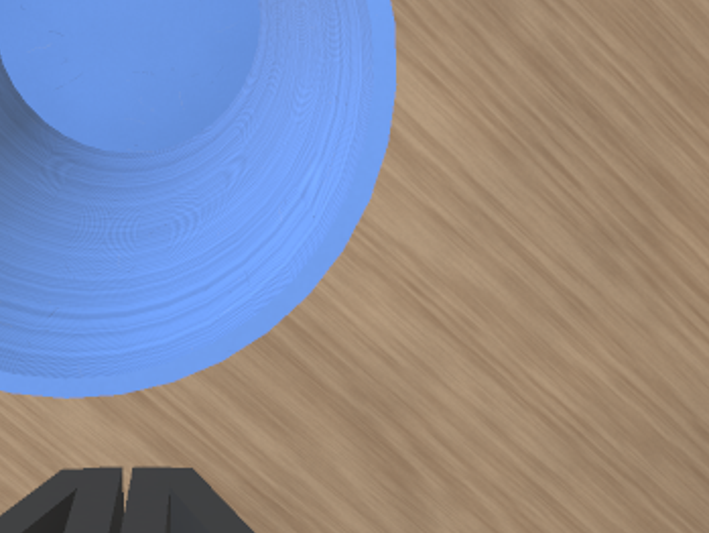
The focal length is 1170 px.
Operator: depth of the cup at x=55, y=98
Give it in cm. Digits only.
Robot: 25.2
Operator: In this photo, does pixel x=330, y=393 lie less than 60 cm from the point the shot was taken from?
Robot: yep
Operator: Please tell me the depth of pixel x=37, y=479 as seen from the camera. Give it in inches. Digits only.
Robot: 11.1
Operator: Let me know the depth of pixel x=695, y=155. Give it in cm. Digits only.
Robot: 27.3
